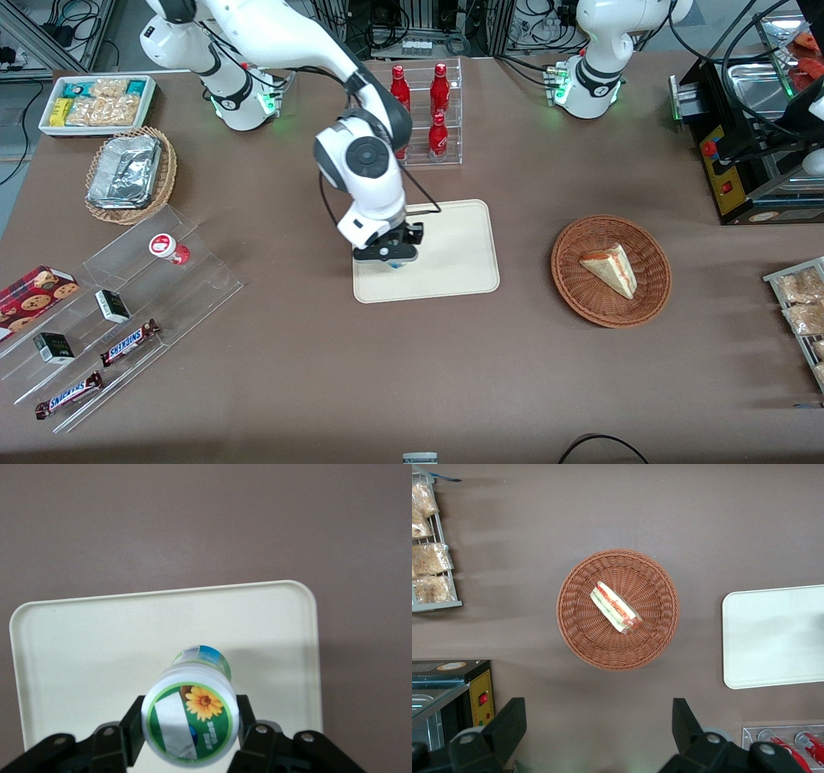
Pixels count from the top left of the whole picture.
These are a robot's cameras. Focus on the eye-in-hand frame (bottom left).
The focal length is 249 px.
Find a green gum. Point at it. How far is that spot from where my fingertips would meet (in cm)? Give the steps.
Where the fingertips would meet: at (193, 704), depth ~ 15.5 cm
Green gum: at (191, 722), depth ~ 13.1 cm
Ahead = object depth - fingertip depth = 13.1 - 15.5 = -2.4 cm
Right of the fingertips ~ 0.0 cm
Down from the fingertips ~ 0.2 cm
Distance = sqrt(ahead**2 + right**2 + down**2) = sqrt((-2.4)**2 + 0.0**2 + 0.2**2) = 2.4 cm
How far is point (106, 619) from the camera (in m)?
0.32
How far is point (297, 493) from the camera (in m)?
0.30
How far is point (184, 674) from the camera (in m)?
0.13
